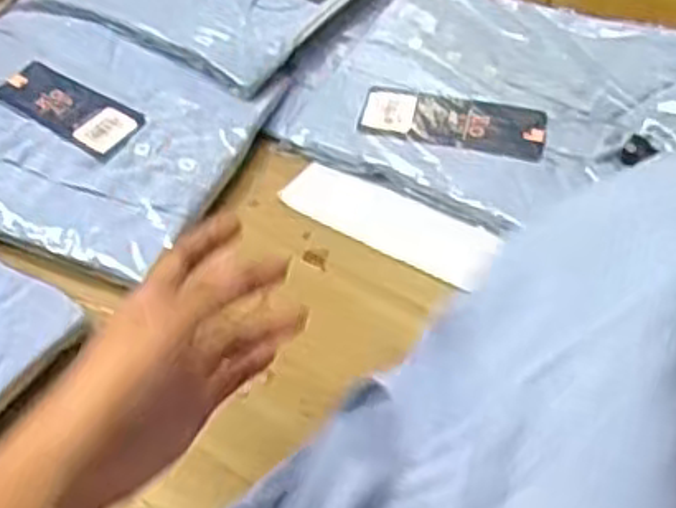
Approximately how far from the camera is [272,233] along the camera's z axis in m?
0.614

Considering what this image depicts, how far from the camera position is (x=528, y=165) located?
633 millimetres

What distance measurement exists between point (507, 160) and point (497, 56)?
3.78 inches

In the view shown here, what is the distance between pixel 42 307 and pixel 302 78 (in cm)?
25.7

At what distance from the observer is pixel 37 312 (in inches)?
21.63

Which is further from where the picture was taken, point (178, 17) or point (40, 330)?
point (178, 17)

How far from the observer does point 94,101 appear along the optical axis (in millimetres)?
663

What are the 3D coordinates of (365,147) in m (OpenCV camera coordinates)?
(0.018, -0.070, 0.636)

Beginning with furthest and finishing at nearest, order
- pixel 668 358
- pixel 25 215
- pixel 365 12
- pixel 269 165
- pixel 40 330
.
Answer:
pixel 365 12, pixel 269 165, pixel 25 215, pixel 40 330, pixel 668 358

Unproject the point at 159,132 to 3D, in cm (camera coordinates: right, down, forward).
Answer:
(-11.9, -8.1, 64.3)

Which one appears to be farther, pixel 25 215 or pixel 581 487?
pixel 25 215

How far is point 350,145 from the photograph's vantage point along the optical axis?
0.640 meters

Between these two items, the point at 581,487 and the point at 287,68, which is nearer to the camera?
the point at 581,487

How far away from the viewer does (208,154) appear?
0.636 meters

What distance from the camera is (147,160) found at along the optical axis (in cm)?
62.8

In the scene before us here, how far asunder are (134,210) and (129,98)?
0.102 meters

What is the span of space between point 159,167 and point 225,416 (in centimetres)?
17.9

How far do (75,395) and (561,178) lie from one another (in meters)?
0.365

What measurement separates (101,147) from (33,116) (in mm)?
66

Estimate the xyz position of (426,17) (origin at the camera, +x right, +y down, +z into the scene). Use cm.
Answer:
(6.5, -17.6, 72.0)

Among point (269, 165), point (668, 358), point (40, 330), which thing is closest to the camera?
point (668, 358)

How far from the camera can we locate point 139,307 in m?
0.393

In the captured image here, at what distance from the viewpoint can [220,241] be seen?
44.5 centimetres
